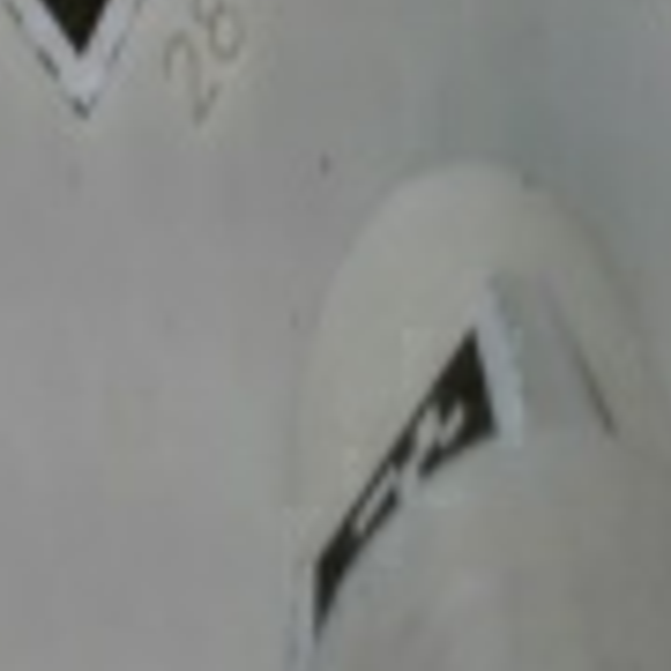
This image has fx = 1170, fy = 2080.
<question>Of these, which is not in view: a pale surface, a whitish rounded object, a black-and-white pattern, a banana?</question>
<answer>Banana</answer>
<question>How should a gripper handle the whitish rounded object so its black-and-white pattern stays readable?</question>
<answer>Grip it gently by its plain areas, without covering or scraping the pattern.</answer>
<question>Camera-to-point at (3, 451) range? Roughly is fine.</question>
<answer>14 cm</answer>
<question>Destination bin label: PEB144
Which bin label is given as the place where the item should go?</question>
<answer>PEB144</answer>
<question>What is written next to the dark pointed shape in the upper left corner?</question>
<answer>The number 28</answer>
